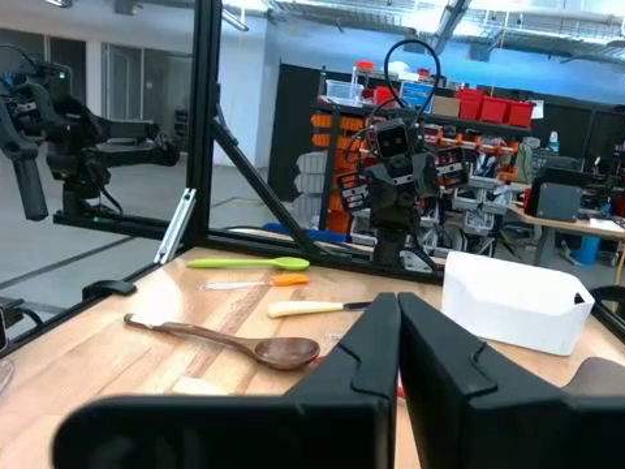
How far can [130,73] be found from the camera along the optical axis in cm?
492.9

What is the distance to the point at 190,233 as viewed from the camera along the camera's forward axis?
80.4cm

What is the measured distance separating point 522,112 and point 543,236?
78.4 centimetres

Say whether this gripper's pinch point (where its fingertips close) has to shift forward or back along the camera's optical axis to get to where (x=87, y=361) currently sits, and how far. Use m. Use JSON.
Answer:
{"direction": "forward", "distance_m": 0.326}

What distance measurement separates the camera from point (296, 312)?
0.578 metres

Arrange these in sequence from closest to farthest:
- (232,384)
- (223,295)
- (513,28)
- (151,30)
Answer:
(232,384) → (223,295) → (513,28) → (151,30)

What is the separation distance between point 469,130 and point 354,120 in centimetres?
86.3

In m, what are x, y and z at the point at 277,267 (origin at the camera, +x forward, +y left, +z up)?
(0.746, 0.058, -0.058)

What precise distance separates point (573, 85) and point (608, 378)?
5.229 metres

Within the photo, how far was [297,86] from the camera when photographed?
4504mm

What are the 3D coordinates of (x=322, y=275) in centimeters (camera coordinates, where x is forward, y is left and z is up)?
(73.6, -1.9, -7.1)

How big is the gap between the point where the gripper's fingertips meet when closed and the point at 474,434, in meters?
0.055

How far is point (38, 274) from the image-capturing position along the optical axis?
2530 millimetres

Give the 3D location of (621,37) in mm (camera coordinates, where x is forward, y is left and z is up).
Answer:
(3990, -3158, 2023)

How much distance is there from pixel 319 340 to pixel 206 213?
395mm

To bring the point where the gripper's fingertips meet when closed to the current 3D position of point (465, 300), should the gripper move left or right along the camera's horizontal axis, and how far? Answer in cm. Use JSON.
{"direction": "right", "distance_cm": 18.6}

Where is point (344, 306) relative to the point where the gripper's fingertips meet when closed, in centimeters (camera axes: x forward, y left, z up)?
(49.9, -2.6, -8.5)

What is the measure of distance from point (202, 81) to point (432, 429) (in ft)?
2.496

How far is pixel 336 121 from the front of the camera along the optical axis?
2824 millimetres

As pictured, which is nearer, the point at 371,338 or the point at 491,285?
the point at 371,338

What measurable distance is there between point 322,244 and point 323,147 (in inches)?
86.56

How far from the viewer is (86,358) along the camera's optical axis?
43.8cm

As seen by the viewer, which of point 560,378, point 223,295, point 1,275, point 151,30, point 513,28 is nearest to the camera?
point 560,378

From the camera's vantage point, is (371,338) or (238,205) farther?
(238,205)

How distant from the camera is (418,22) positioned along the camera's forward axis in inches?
180.32

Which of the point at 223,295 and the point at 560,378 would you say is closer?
the point at 560,378

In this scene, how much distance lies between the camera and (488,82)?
4643 millimetres
